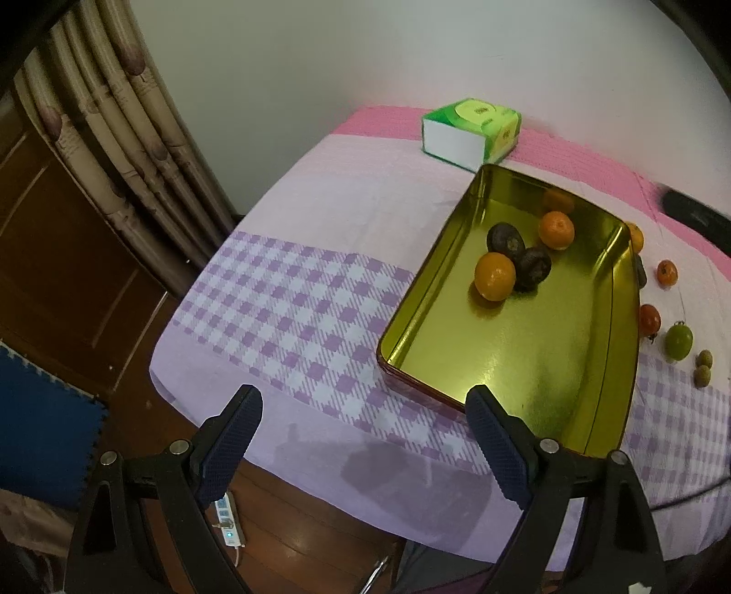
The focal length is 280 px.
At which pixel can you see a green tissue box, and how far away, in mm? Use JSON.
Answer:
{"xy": [471, 130], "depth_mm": 267}

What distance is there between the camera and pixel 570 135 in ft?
1.083

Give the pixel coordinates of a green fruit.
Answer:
(677, 342)

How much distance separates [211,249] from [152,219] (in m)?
0.309

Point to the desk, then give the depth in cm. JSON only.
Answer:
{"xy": [293, 293], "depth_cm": 25.8}

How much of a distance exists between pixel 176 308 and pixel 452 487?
1230 millimetres

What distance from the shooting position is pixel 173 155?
0.696m

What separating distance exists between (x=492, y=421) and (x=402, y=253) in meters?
0.199

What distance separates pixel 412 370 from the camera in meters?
0.203

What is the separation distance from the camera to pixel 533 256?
20.0 centimetres

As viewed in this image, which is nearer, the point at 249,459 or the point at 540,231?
the point at 249,459

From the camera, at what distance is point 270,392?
21.2 cm

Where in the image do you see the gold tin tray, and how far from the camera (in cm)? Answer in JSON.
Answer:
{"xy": [512, 361], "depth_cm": 19.3}

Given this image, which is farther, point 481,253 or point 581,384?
point 481,253

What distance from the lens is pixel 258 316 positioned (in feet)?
0.825

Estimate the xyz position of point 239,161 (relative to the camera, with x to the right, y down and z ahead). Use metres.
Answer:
(-0.414, -0.496, 0.775)

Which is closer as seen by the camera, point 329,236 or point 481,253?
point 481,253

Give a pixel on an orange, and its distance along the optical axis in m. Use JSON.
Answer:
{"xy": [495, 277], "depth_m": 0.199}

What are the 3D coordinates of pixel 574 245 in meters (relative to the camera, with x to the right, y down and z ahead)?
(0.225, -0.070, 0.233)

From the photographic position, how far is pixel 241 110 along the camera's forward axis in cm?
57.9

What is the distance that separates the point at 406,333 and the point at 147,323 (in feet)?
4.106

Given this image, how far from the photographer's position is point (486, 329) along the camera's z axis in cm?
21.0
